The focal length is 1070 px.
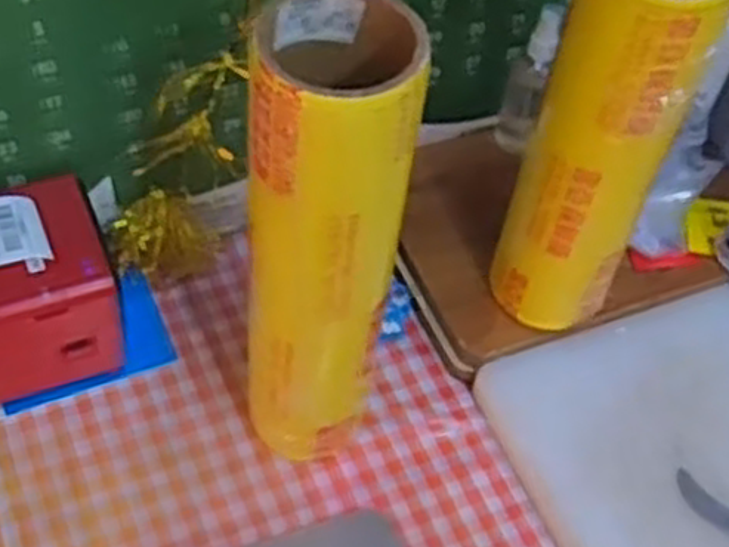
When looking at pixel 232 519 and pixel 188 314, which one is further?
pixel 188 314

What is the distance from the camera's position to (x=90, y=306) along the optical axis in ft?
2.439

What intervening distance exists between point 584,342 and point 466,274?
107mm

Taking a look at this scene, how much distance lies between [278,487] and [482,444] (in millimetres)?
158

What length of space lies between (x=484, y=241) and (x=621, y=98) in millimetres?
231

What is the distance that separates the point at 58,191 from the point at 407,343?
291 millimetres

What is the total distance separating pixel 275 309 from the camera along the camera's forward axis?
2.145 feet

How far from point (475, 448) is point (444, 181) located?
223 mm

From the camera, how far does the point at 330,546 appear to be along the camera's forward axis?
0.744 m

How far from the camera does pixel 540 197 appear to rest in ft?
2.413

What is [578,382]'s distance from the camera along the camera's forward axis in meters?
0.809

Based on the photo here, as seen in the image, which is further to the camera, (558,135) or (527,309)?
(527,309)

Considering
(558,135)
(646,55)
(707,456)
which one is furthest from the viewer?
(707,456)

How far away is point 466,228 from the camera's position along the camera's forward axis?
860 mm

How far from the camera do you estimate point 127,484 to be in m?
0.766

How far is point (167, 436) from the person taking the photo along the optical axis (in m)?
0.790

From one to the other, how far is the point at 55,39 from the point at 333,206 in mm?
274

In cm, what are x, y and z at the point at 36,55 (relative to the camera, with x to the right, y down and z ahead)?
(-21.9, -14.5, 71.8)

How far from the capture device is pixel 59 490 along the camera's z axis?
756 mm

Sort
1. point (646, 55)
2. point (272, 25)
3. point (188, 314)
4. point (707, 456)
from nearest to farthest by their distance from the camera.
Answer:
point (272, 25)
point (646, 55)
point (707, 456)
point (188, 314)

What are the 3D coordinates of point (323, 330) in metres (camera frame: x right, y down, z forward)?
(-0.026, 0.035, 0.661)

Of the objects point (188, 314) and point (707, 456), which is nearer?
point (707, 456)

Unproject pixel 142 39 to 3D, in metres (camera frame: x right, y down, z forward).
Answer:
(-0.155, -0.164, 0.755)
